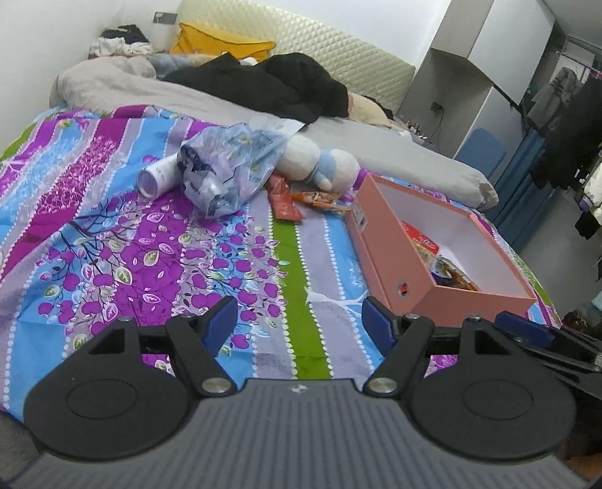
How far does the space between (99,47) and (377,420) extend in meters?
1.940

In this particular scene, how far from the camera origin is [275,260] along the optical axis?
41.8 cm

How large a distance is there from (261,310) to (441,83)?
242.4 centimetres

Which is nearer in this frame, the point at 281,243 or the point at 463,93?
the point at 281,243

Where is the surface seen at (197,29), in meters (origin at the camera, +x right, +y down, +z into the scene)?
(-0.641, -1.287, 1.312)

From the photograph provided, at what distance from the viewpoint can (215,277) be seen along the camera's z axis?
348 mm

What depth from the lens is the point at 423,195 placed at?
57.9cm

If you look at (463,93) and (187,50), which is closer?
(187,50)

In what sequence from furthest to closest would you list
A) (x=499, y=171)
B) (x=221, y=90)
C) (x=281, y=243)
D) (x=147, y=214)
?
(x=499, y=171), (x=221, y=90), (x=281, y=243), (x=147, y=214)

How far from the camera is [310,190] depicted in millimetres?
628

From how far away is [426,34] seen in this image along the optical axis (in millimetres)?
1657

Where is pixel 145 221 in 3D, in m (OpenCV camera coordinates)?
(-0.228, -0.023, 0.370)

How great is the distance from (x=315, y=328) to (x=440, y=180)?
2.736ft

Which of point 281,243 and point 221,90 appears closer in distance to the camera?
point 281,243

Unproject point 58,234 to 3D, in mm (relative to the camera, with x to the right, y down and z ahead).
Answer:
(-300, -2, 252)

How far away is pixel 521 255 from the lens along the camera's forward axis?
2.019 metres

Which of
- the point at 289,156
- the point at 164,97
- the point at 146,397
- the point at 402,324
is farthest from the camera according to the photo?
the point at 164,97

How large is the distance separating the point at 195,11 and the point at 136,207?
5.739ft

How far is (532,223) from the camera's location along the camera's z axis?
1.837 meters

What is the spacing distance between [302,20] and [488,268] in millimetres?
1850

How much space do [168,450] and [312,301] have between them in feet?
1.161

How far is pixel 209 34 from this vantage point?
4.425 feet

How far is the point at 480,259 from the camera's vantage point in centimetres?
57.4
